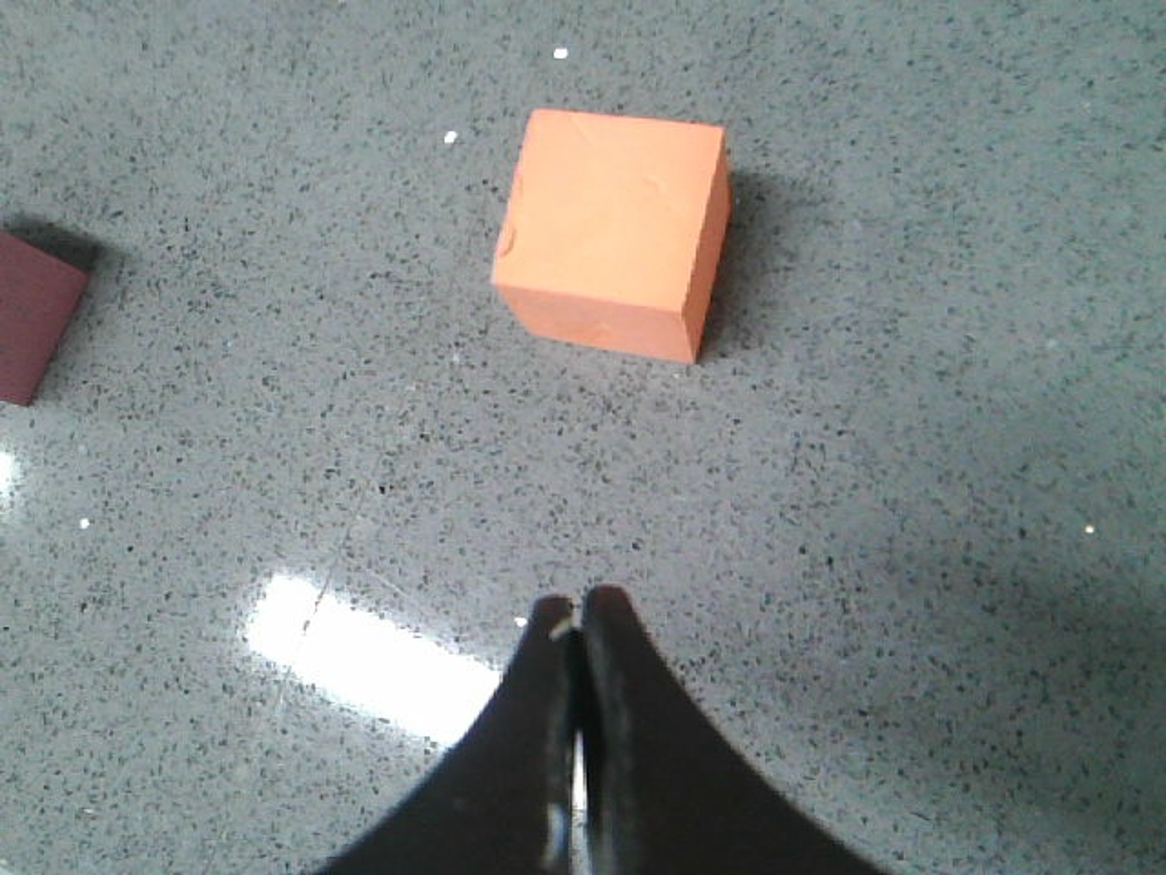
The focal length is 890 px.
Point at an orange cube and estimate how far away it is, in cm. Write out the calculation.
Position in the image: (616, 214)
Endpoints: (590, 345), (635, 118)
Apparent span = √((635 - 590)² + (345 - 118)²) = 231 px
Real span ≈ 7.7 cm
Distance = focal length · real span / apparent span = 890 · 7.7 / 231 = 29.7 cm
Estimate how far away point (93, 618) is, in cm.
34.2
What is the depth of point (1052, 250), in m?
0.30
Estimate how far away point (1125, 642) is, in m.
0.27
